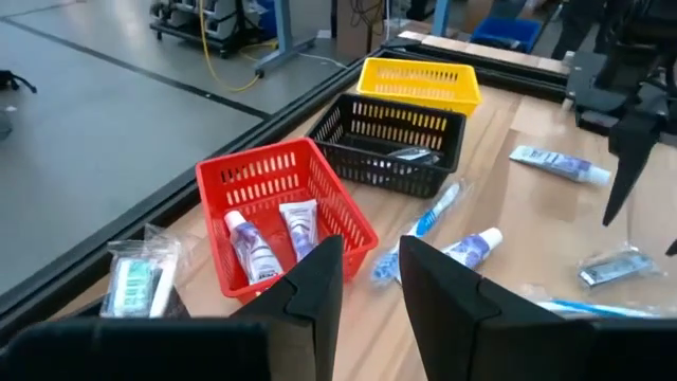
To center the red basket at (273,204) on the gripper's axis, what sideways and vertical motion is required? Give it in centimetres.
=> Left by 8.0 cm; down by 7.4 cm.
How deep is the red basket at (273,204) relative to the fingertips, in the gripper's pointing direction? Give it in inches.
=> 8.9 in.
